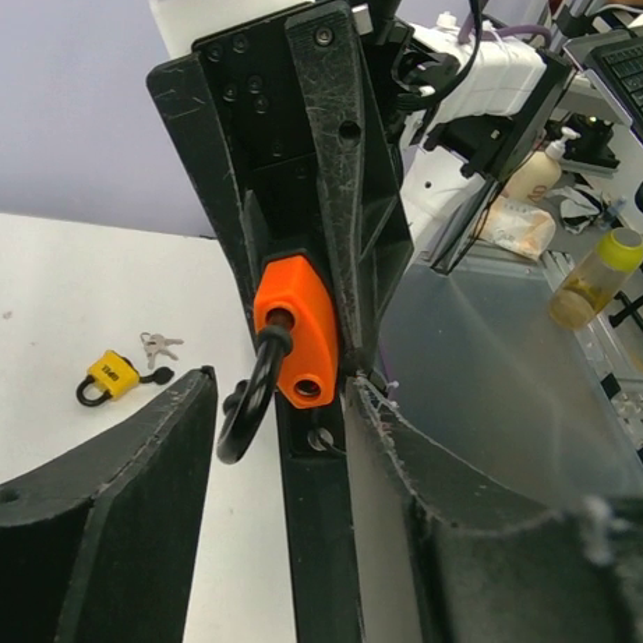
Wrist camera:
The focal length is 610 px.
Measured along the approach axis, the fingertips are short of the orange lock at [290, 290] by 4 centimetres.
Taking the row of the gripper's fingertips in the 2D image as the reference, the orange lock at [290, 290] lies above it.
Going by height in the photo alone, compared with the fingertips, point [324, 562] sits lower.
